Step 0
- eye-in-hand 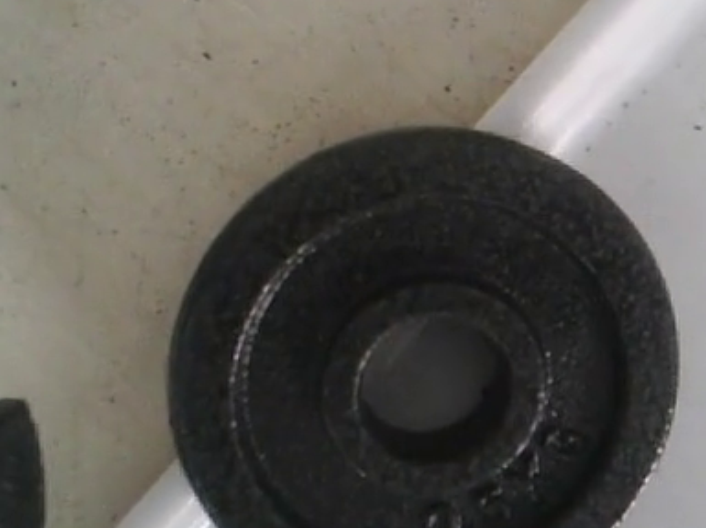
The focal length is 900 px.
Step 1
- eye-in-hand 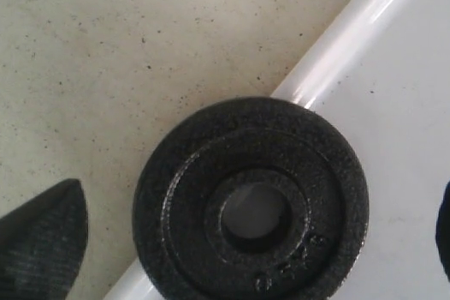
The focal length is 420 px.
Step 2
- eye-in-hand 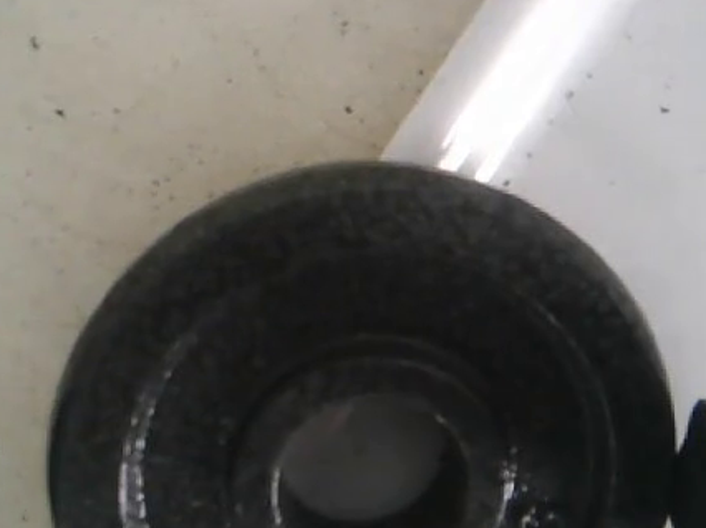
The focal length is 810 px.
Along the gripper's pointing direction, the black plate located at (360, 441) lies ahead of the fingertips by 10 mm.
